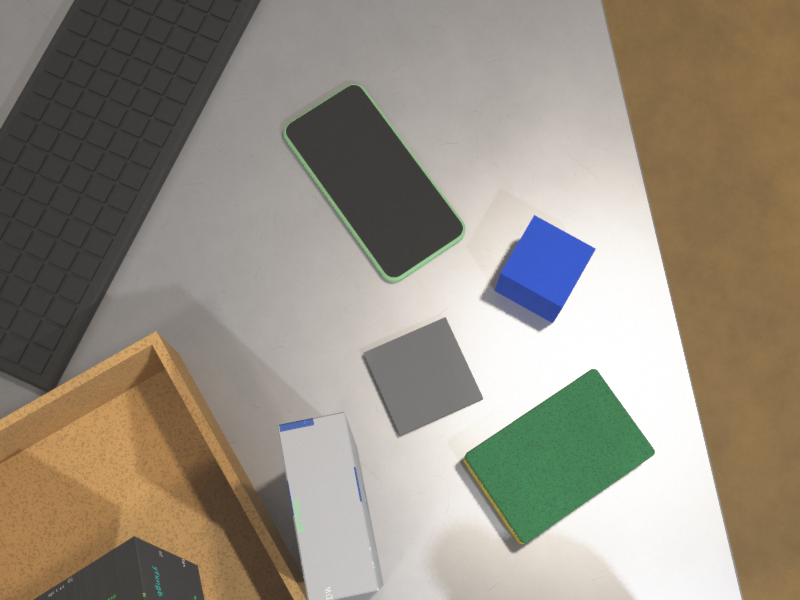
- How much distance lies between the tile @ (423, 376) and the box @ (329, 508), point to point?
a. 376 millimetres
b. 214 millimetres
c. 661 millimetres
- b
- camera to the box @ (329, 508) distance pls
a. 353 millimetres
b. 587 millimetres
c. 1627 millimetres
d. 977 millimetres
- b
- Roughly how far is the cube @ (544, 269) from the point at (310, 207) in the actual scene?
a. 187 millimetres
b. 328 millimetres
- a
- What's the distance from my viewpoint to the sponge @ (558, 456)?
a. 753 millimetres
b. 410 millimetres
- a
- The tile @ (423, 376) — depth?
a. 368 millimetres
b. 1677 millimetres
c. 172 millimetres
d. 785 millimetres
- d
